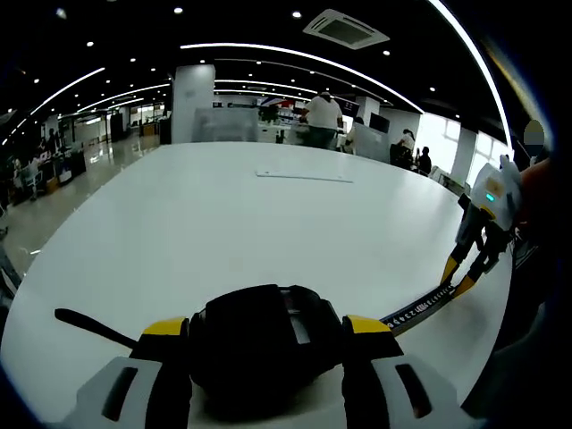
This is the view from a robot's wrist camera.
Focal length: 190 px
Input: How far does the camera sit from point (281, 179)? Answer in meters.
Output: 0.455
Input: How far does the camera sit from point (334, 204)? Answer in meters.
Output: 0.370
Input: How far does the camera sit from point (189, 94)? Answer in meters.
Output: 3.647
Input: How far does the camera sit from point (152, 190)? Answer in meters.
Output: 0.341
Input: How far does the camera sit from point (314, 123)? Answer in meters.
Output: 2.330
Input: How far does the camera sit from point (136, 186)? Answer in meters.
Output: 0.355
